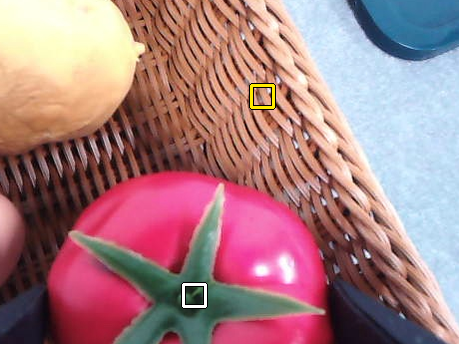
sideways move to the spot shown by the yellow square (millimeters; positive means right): +23
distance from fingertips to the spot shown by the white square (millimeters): 16
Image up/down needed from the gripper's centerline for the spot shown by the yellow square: up
